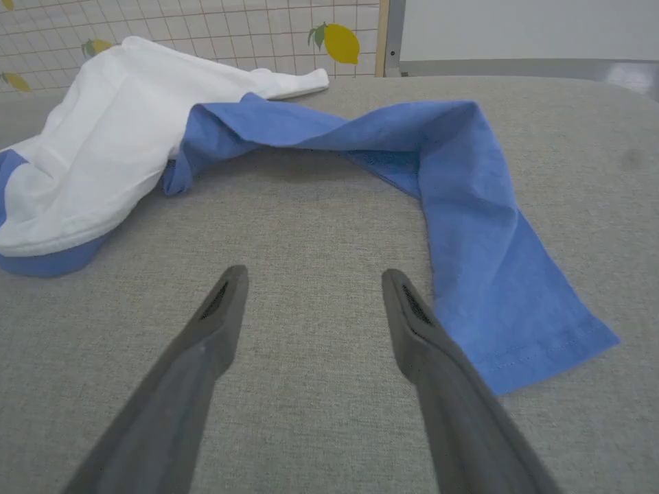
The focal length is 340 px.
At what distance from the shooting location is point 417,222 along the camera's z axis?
23.2 centimetres

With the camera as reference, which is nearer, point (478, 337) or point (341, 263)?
point (478, 337)

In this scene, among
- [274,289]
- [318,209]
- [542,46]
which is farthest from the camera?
[542,46]

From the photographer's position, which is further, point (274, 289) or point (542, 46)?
point (542, 46)

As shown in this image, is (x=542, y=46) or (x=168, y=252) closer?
(x=168, y=252)

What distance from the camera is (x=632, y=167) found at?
0.922ft

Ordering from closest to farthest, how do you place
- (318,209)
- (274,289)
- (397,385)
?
(397,385) < (274,289) < (318,209)

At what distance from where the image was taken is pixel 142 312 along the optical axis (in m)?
0.196

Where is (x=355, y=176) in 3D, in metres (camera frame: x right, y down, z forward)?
(0.019, -0.054, 0.260)

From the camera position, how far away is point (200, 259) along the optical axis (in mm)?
216

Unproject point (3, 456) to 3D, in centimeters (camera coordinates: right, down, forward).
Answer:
(-16.8, 10.9, 15.4)

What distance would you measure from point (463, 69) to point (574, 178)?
878 millimetres

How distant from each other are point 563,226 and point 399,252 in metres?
0.117

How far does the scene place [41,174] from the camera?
224mm

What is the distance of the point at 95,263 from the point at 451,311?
8.89 inches

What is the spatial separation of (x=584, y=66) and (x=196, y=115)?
3.852ft

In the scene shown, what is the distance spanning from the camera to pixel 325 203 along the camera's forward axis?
242 millimetres

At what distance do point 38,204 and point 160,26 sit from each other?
0.773 m

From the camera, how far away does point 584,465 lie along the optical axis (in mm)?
159

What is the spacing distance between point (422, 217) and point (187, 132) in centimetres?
16.7

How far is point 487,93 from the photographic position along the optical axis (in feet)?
1.135

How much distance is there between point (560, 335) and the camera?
191mm

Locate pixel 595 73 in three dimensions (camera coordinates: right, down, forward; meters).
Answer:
(0.753, -0.492, 0.983)
